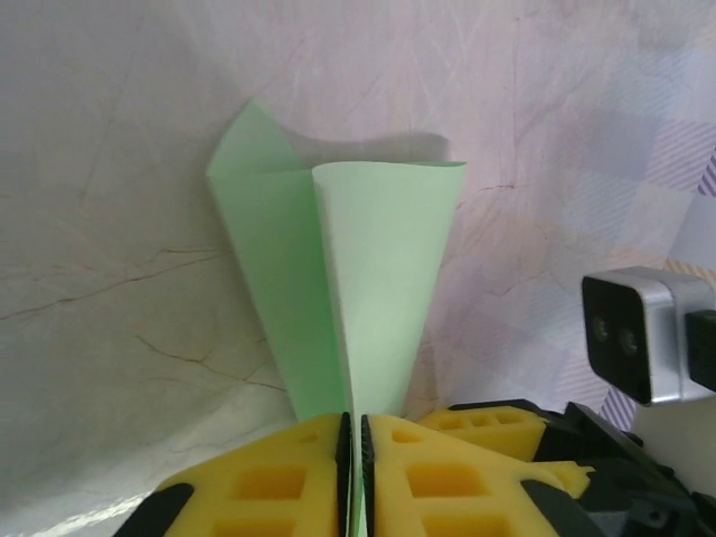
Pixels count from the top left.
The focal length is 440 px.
| the green paper at x=358, y=280 forward offset from fingertips along the tool axis | 39 mm. |
| wrist-cam vertical offset from the gripper's centerline to the green paper at x=358, y=280 | Up 17 mm. |
